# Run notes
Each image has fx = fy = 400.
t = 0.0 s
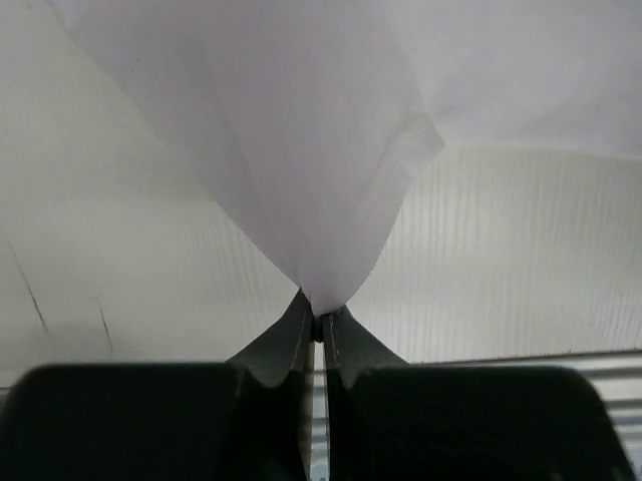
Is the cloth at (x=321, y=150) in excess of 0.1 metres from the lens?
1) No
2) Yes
2
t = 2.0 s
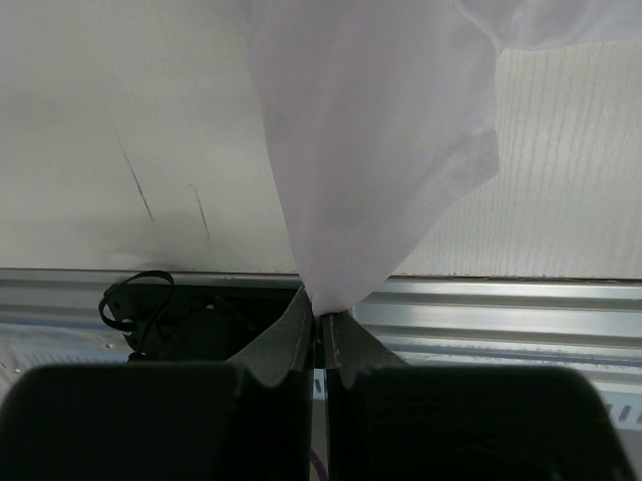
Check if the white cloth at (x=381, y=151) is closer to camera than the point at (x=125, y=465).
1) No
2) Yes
1
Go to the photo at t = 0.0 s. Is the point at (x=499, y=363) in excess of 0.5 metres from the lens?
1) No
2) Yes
1
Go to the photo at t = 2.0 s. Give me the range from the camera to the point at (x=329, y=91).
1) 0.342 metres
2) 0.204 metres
2
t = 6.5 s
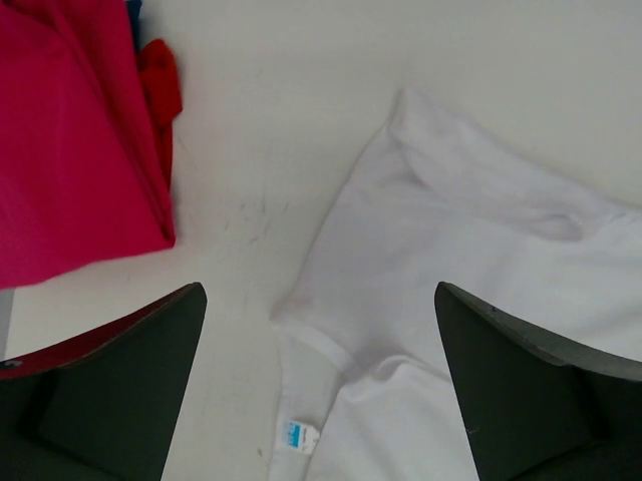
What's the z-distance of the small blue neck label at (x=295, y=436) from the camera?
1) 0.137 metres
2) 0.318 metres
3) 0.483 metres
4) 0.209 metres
2
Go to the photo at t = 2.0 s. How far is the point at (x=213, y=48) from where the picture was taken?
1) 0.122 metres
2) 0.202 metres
2
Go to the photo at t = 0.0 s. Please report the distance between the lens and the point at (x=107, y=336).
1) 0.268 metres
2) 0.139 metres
1
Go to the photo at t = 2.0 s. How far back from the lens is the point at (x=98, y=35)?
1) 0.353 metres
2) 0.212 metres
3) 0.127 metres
2
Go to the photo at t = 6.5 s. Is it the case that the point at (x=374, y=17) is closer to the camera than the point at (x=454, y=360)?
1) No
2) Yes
1
